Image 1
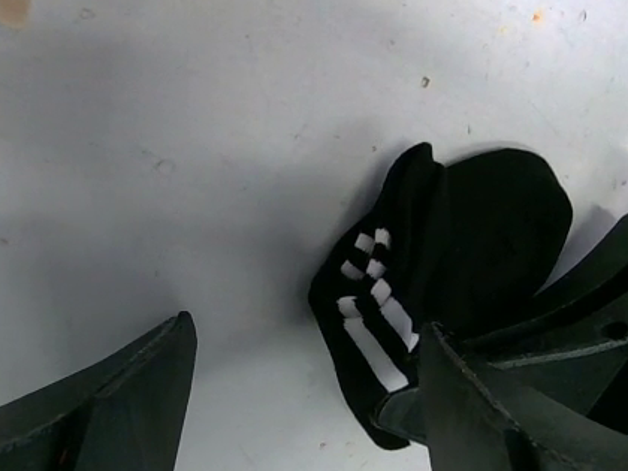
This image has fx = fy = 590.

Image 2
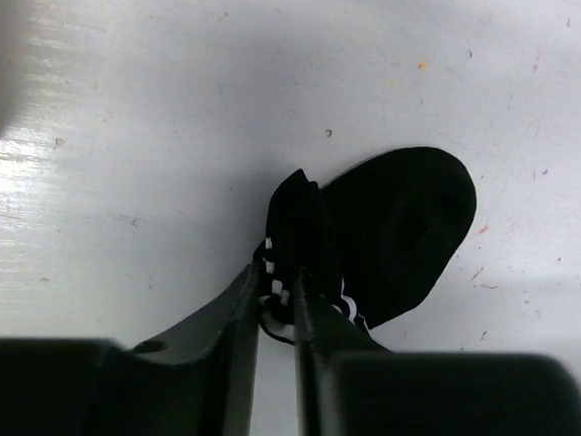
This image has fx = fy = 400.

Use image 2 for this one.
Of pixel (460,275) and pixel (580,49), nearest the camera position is pixel (580,49).
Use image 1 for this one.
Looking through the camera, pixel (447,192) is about 17.4 cm away.
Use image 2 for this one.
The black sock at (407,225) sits 17.0 cm from the camera.
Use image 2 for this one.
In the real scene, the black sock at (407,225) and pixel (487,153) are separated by 5.1 cm, point to point.
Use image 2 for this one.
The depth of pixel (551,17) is 16.0 cm.
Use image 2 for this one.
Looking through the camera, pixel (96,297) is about 14.4 cm away.
